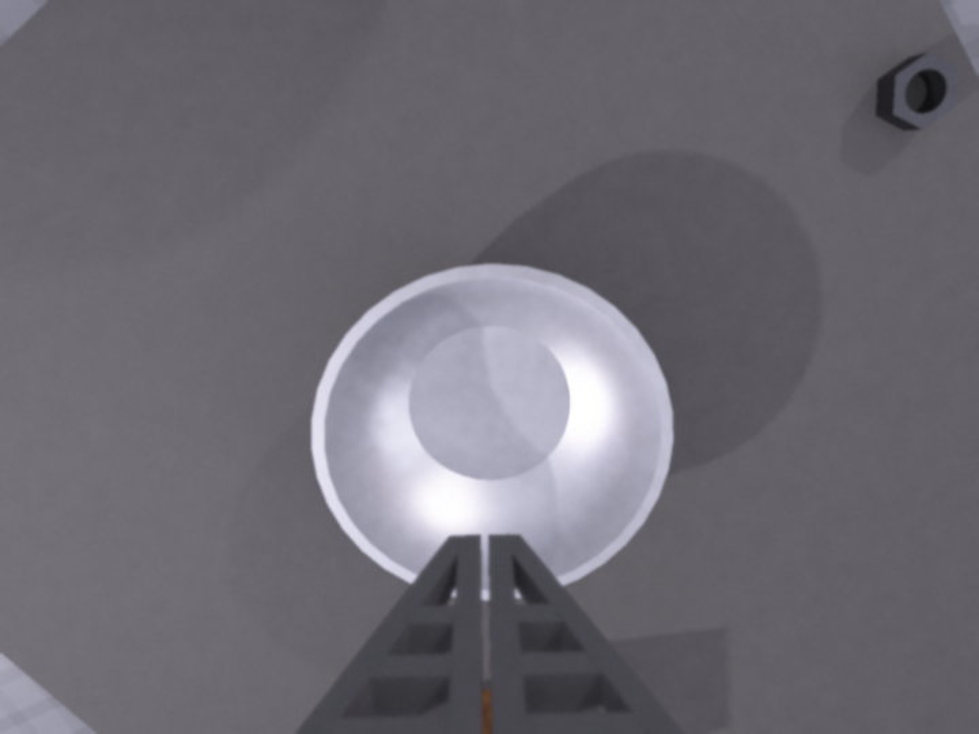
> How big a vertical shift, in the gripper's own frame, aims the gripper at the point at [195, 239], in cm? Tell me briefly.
Go 3 cm up.
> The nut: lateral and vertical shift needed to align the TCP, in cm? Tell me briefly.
The move is 12 cm right and 7 cm up.
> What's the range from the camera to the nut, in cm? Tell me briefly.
About 18 cm from the camera.
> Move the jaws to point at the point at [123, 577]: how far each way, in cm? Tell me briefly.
The move is 11 cm left and 7 cm down.
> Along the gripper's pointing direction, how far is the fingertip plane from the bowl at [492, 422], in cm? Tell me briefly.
That'd be 10 cm.
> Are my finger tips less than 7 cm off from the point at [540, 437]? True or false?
false
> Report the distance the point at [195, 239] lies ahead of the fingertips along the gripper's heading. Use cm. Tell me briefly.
Roughly 10 cm ahead of the tips.
